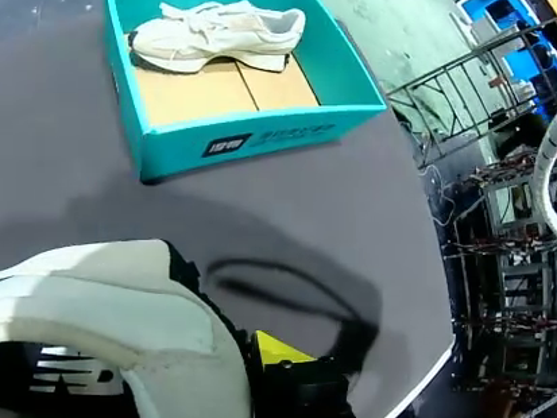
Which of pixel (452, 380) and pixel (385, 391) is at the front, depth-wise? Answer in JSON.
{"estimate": "pixel (385, 391)"}

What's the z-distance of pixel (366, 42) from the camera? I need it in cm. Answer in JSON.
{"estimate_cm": 220.6}

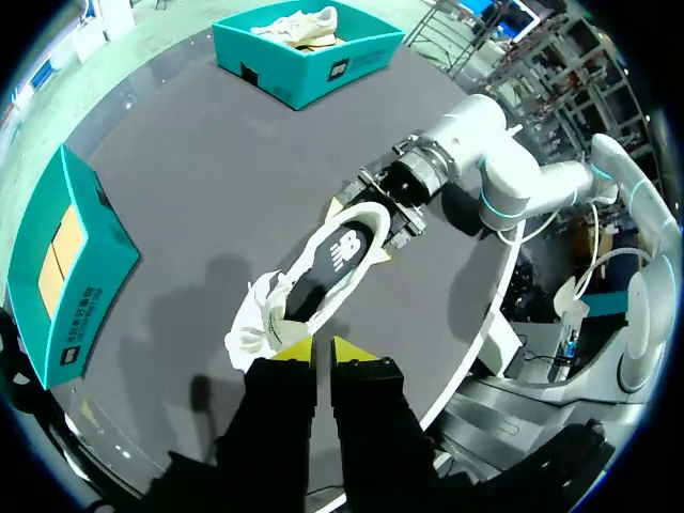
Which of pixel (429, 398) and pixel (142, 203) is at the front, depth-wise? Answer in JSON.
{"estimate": "pixel (142, 203)"}

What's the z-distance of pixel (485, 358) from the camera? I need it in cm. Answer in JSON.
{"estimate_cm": 68.1}

